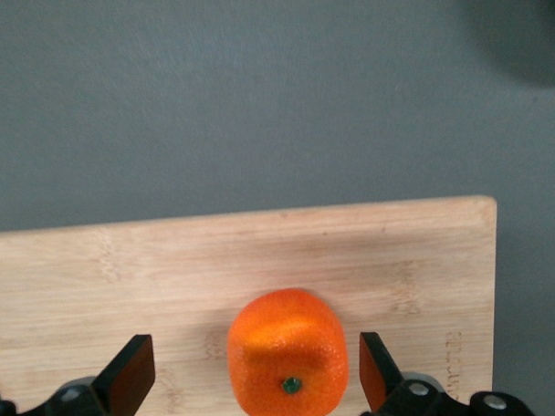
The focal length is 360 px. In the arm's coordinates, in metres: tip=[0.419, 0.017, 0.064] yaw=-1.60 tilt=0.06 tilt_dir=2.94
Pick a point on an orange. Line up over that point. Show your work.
Orange: pixel (287, 347)
Going straight down, the gripper lands at: (259, 345)
Error right in the picture ≈ 0.014 m
Error up in the picture ≈ -0.001 m
Picture right, in the arm's axes = (cos(yaw), sin(yaw)) = (cos(-1.60), sin(-1.60)) = (-0.029, -1.000)
Picture up, in the arm's axes = (-sin(yaw), cos(yaw)) = (1.000, -0.029)
Move = error right * picture right + error up * picture up = 0.014 * (-0.029, -1.000) + (-0.001) * (1.000, -0.029) = (-0.001, -0.014) m
Target = tip + move = (0.419, 0.017) + (-0.001, -0.014) = (0.418, 0.003) m
Length of the move = sqrt((-0.001)^2 + (-0.014)^2) = 0.014 m
Lined up before the move (within 0.02 m)? 0.014 < 0.02, so yes
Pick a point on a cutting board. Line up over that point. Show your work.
Cutting board: pixel (402, 269)
Going straight down, the gripper lands at: (259, 345)
Error right in the picture ≈ 0.085 m
Error up in the picture ≈ 0.024 m
Picture right, in the arm's axes = (cos(yaw), sin(yaw)) = (cos(-1.60), sin(-1.60)) = (-0.029, -1.000)
Picture up, in the arm's axes = (-sin(yaw), cos(yaw)) = (1.000, -0.029)
Move = error right * picture right + error up * picture up = 0.085 * (-0.029, -1.000) + 0.024 * (1.000, -0.029) = (0.022, -0.086) m
Target = tip + move = (0.419, 0.017) + (0.022, -0.086) = (0.441, -0.069) m
Length of the move = sqrt(0.022^2 + (-0.086)^2) = 0.089 m
Lined up before the move (within 0.02 m)? 0.089 >= 0.02, so no
